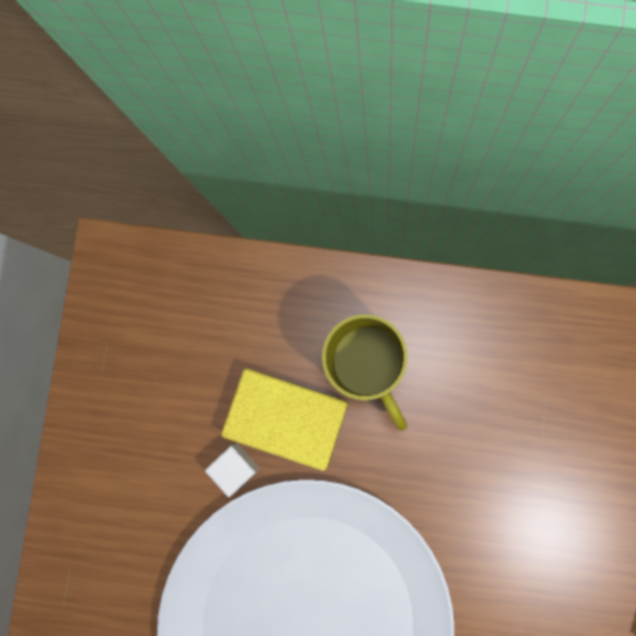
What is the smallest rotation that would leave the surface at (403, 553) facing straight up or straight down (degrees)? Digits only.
25
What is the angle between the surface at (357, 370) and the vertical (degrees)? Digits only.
90
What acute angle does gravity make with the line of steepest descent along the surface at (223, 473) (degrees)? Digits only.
90
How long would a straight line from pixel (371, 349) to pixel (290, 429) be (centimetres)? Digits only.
11
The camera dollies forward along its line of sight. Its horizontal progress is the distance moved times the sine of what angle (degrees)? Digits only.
8
